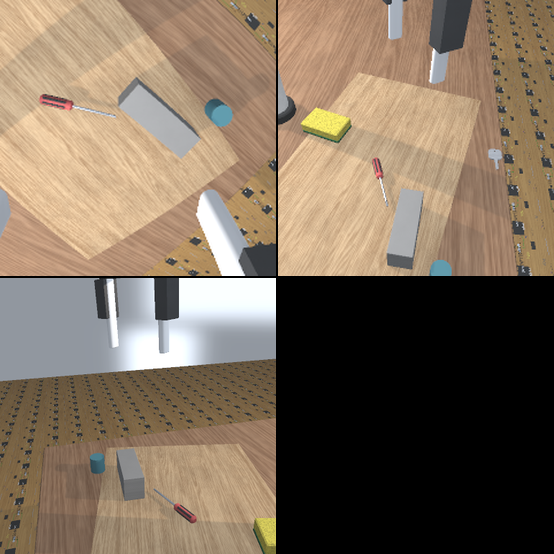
Q: Any idea how far the screwdriver near (64, 103) is from the spot at pixel (121, 124), in millimeters? Answer in JSON.
A: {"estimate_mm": 88}
Q: camera to the screwdriver near (64, 103) distance pls
Answer in millimeters. Answer in JSON.
A: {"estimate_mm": 387}
Q: What depth would a depth sensor at the camera report for the cylinder near (218, 112), in millimeters? Answer in JSON.
A: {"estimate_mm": 388}
Q: Give me the direct distance from the block near (157, 118) to the cylinder near (218, 112). Answer in millimeters. Answer in JSON.
A: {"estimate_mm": 89}
